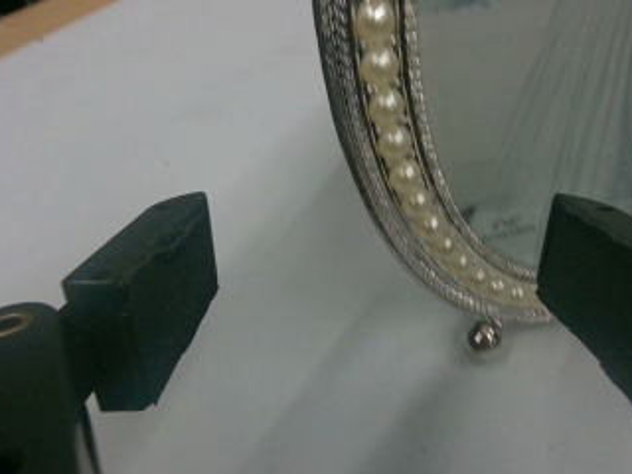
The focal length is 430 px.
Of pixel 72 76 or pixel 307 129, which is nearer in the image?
pixel 307 129

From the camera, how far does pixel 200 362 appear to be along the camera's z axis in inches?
5.54

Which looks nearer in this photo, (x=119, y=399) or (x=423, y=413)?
(x=119, y=399)

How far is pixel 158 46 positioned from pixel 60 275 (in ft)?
0.51

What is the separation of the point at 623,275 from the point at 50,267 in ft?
0.60

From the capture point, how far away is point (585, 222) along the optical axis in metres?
0.08

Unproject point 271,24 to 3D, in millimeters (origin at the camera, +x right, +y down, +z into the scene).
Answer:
(-27, -131, 266)

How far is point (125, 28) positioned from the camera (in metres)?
0.28

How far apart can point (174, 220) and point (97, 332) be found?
2.6cm

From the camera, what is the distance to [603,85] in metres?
0.10

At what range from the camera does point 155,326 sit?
76 mm

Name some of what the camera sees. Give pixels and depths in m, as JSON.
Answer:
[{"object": "tabletop", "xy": [81, 127], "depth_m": 0.219}]

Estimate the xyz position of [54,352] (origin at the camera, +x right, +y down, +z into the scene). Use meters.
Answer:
(-0.036, 0.016, 0.062)

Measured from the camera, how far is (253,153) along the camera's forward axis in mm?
197

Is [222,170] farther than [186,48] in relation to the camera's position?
No

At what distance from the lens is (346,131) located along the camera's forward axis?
0.09m

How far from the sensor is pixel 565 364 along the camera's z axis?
0.13 m

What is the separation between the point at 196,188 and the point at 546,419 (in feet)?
0.51
